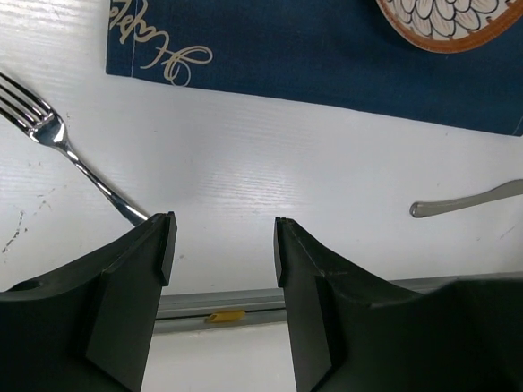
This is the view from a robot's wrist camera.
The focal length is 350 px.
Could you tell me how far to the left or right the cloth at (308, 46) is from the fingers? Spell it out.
Right by six centimetres
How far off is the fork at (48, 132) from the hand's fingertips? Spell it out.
Seventeen centimetres
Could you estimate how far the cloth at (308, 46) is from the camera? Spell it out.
Twenty-eight centimetres
